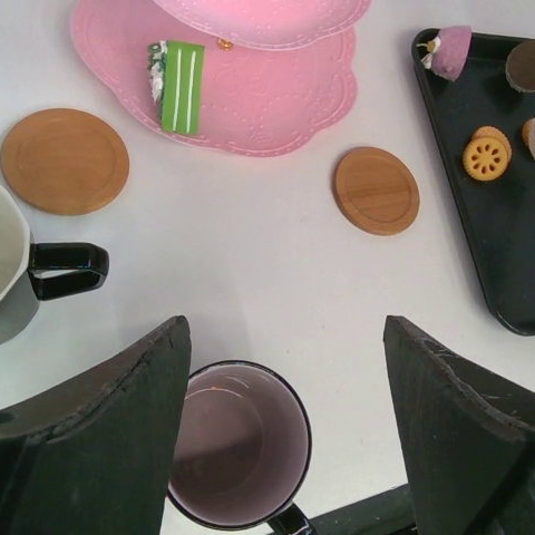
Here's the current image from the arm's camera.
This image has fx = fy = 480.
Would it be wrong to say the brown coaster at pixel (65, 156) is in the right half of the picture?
Yes.

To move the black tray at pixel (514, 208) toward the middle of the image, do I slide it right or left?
Left.

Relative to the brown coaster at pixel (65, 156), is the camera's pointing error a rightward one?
Yes.

